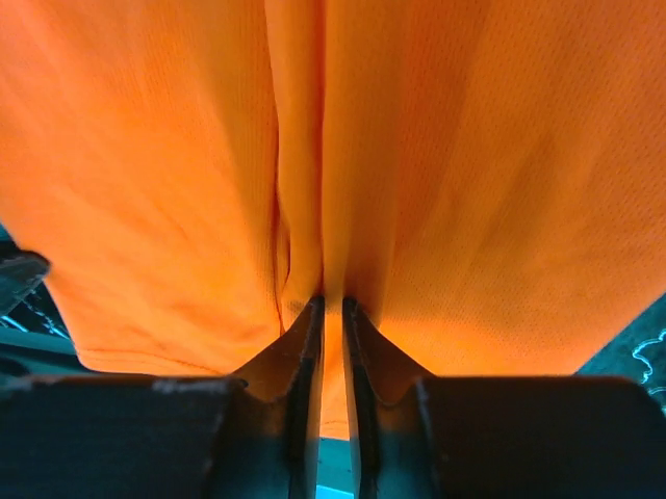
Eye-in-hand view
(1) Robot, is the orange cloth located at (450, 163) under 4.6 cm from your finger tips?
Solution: No
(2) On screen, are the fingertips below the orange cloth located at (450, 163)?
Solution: Yes
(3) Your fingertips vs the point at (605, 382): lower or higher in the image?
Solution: Higher
